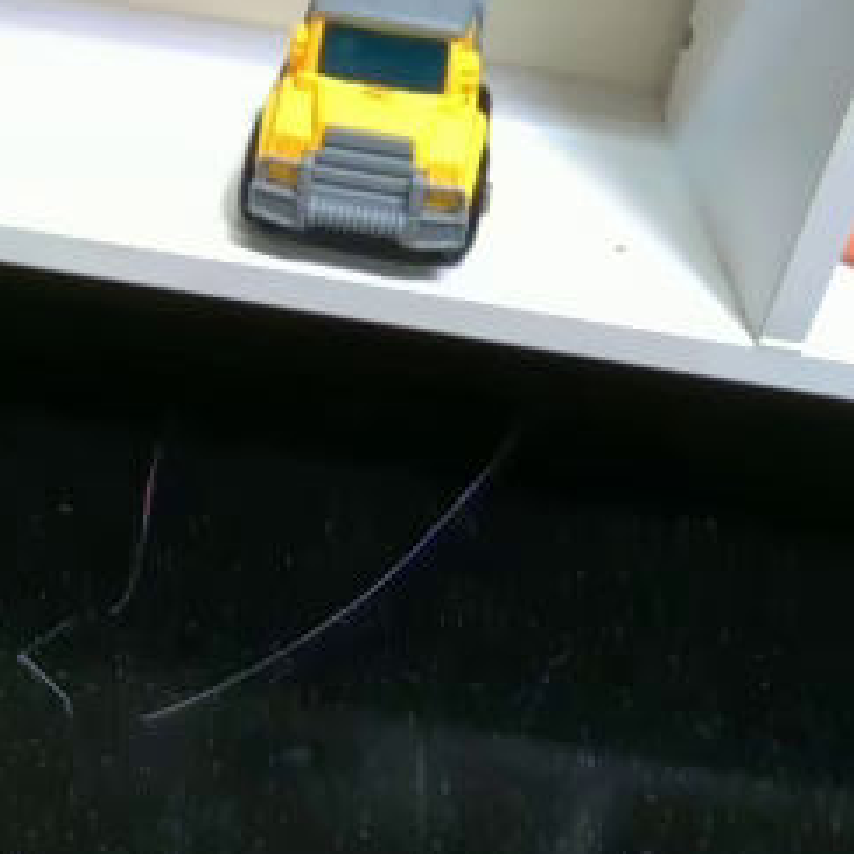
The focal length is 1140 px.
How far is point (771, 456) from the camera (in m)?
0.419
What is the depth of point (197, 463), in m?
0.375
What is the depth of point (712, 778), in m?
0.294
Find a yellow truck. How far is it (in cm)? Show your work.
Pixel: (369, 89)
Edge pixels: (285, 65), (487, 107)
Size in the image = sqrt((487 - 285)**2 + (107 - 65)**2) = 206 px
Real size ~ 5.1 cm
Distance from the camera = focal length * real size / size in the image = 1140 * 5.1 / 206 = 28.2 cm
